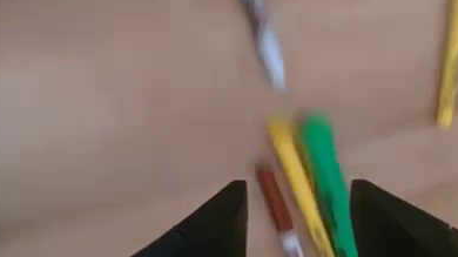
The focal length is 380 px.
- How far forward, along the gripper's axis, is the yellow marker @ (x=281, y=129) from the tips of the jaws?
- Approx. 4.7in.
- Check the distance from my fingertips to the teal marker @ (x=315, y=130).
- Something like 4.8in.
- Is the gripper pointing at the yellow marker @ (x=281, y=129) tightly enough, meaning within 2in? Reply YES or NO.
- YES
